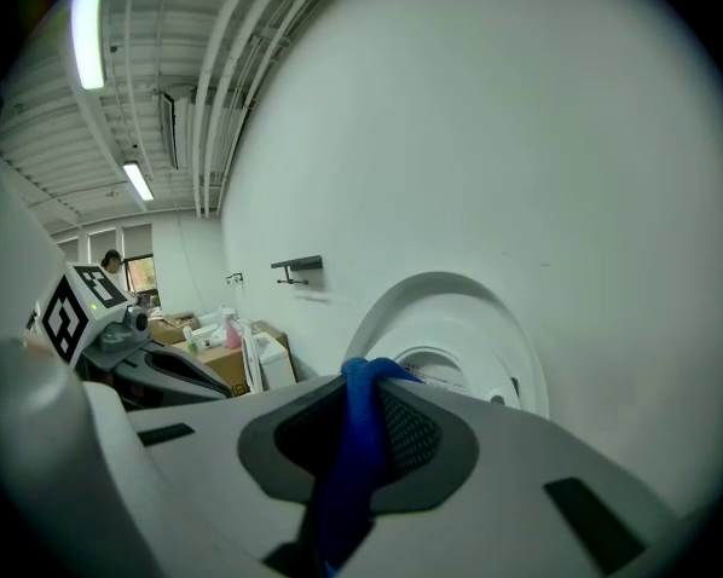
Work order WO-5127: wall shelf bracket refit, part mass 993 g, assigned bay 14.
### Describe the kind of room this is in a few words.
Indoor room with white walls

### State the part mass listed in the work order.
993 g

### I'm wondering how far point x=226, y=178 is from point x=422, y=313. In millimeters, please. Tell me briefly.
Around 3117 millimetres, point to point.

### I'm trying to figure out how much farther back point x=422, y=313 is than the lid near x=463, y=331. Any idea (millimeters)? Tell me briefly.
By about 52 millimetres.

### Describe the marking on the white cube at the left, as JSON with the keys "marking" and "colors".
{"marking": "square fiducial tags", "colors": ["black", "white"]}

### Next: depth of point x=374, y=213 minus depth of point x=445, y=183. In millimeters, please. Tell me briefly.
That's about 142 millimetres.

### What's the distance from my viewpoint to point x=226, y=178 (millimeters)? Tell me briefly.
Estimated at 2029 millimetres.

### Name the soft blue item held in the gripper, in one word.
Cloth

